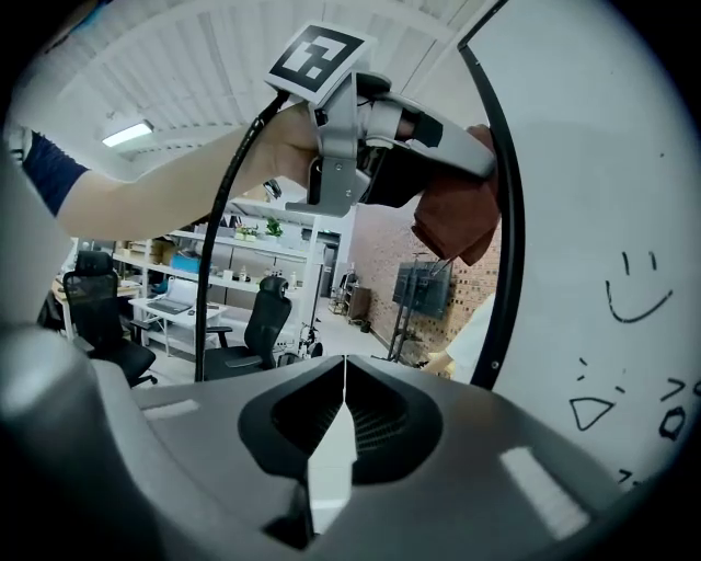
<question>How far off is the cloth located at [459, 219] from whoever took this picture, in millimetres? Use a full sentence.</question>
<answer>In this image, the depth of the cloth located at [459, 219] is roughly 120 millimetres.</answer>
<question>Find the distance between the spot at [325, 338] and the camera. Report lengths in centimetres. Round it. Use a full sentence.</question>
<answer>The spot at [325, 338] is at a depth of 300 centimetres.</answer>
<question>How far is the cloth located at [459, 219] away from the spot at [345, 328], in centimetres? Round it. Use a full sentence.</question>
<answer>The distance from the cloth located at [459, 219] to the spot at [345, 328] is 384 centimetres.</answer>
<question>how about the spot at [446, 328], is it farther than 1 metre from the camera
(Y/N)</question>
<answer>Y</answer>
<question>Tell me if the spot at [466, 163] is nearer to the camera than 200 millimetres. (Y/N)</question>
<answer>Y</answer>
